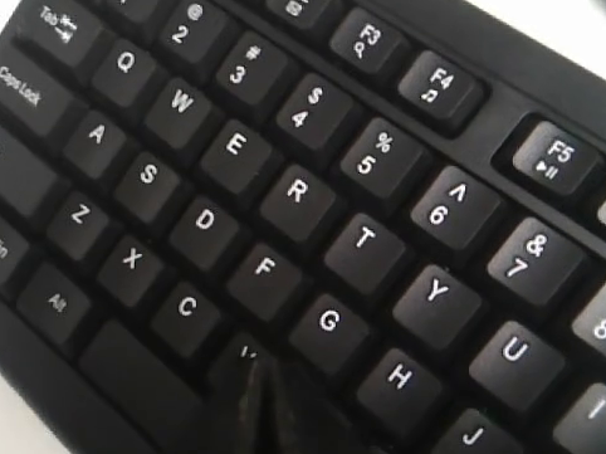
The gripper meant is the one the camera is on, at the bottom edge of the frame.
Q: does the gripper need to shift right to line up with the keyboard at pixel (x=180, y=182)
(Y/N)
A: N
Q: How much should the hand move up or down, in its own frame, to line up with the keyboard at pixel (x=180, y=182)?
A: up: 39 mm
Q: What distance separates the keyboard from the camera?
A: 151 mm
